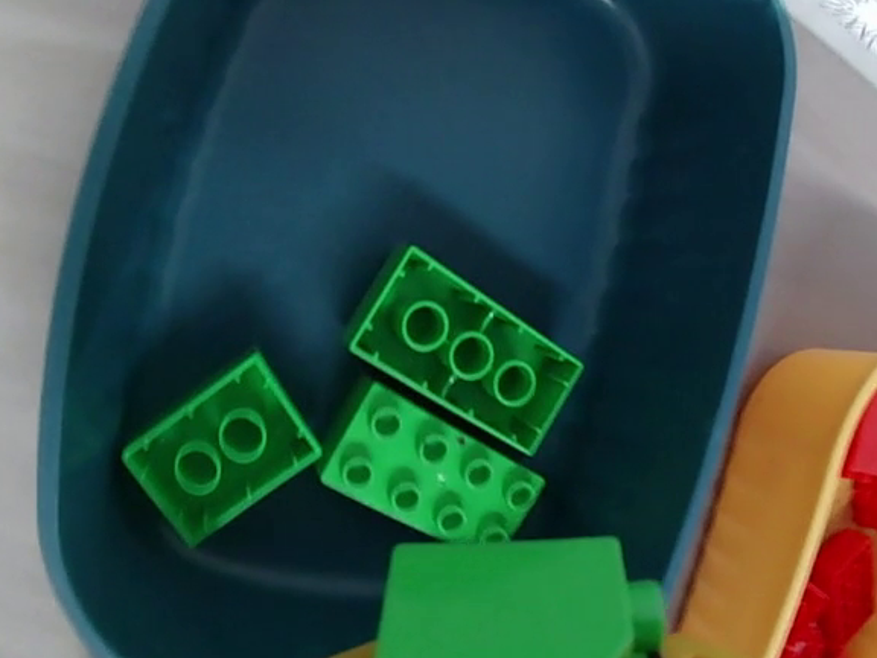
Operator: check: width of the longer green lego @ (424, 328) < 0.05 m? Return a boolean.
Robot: True
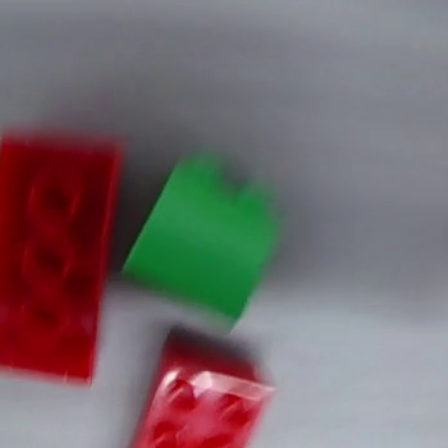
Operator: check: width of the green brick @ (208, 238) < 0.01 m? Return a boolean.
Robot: False
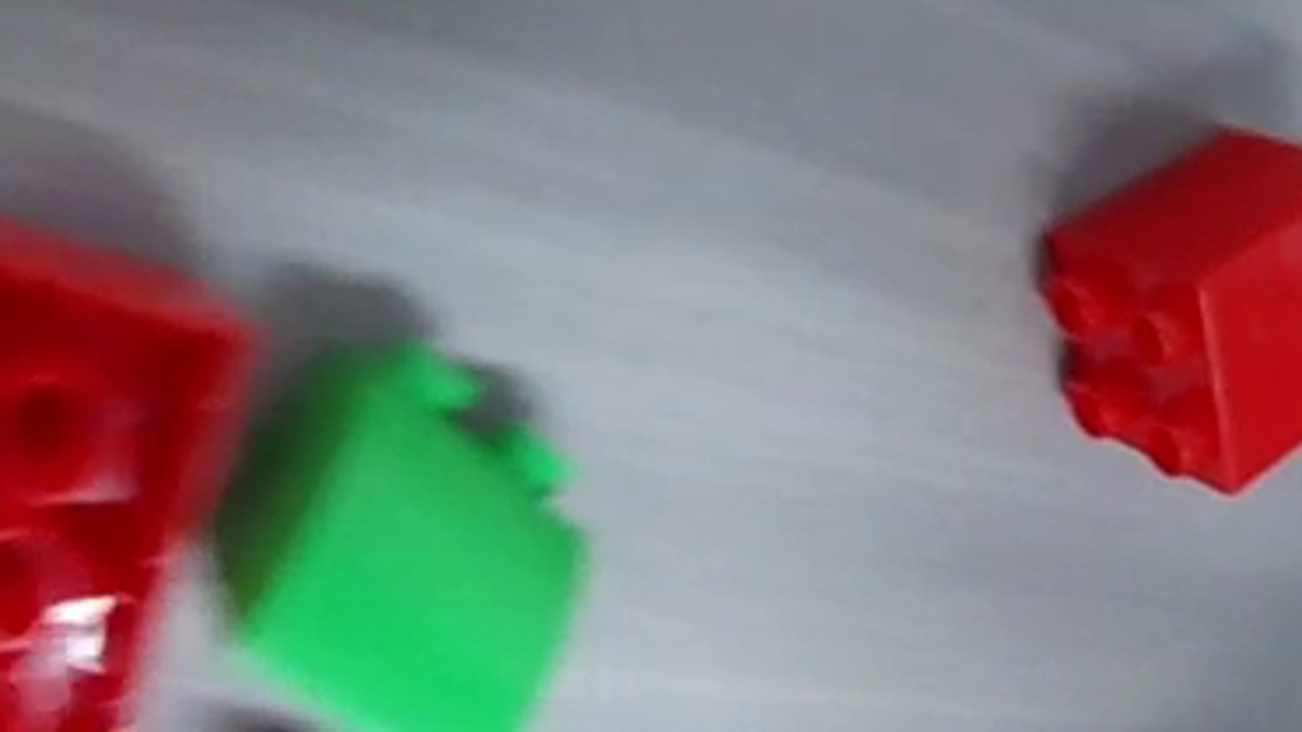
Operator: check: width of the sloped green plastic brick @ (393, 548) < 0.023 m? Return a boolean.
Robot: False
